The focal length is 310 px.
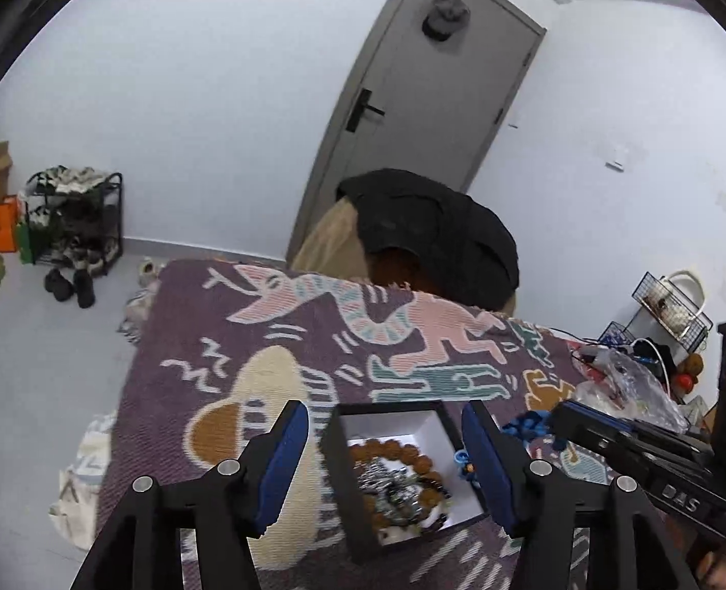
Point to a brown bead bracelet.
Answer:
(406, 451)

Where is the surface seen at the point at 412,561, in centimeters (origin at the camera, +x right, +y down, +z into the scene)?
(3.6, 21.1, 18.0)

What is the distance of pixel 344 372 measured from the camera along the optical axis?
0.340 meters

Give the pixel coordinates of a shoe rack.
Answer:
[75, 219]

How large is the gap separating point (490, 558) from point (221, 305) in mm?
397

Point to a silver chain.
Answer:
(385,484)

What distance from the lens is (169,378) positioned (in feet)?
0.801

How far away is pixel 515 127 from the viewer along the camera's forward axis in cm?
140.8

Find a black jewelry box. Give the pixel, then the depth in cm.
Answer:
(340, 484), 20.5 cm

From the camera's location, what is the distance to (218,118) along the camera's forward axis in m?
1.230

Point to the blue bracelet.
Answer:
[526, 423]

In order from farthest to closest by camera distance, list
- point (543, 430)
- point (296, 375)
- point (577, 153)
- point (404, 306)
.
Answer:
point (577, 153) → point (404, 306) → point (296, 375) → point (543, 430)

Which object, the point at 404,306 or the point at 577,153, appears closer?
the point at 404,306

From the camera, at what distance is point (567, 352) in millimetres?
591

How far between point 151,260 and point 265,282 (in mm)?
1397

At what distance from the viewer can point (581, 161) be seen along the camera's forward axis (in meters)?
1.017

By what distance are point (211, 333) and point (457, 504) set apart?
0.299 metres

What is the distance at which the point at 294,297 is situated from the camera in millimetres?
411

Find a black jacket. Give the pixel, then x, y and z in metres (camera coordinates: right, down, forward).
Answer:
(431, 230), at (0.149, -0.144, 0.668)

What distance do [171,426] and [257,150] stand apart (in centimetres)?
148.6

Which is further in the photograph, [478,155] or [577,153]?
[478,155]

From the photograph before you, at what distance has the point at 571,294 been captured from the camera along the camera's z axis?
1028mm

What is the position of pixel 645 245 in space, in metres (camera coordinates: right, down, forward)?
(0.954, -0.200, 0.736)
